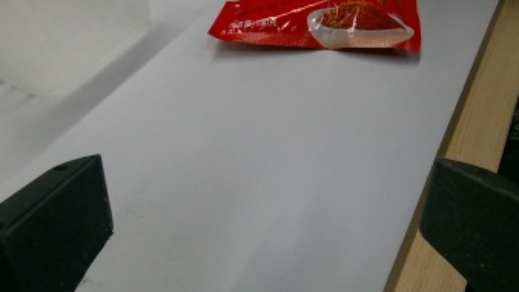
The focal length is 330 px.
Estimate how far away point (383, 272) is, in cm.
14.7
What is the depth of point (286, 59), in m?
0.251
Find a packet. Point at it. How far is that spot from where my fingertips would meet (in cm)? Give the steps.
Where the fingertips would meet: pixel (272, 195), depth: about 11.2 cm
Packet: pixel (333, 20), depth: about 24.3 cm
Forward = object depth - fingertip depth = 24.3 - 11.2 = 13.1 cm
Right of the fingertips: about 5.8 cm
Down from the fingertips: about -12.1 cm
Distance = sqrt(forward^2 + right^2 + down^2) = sqrt(13.1^2 + 5.8^2 + (-12.1)^2) = 18.8 cm
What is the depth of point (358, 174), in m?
0.181
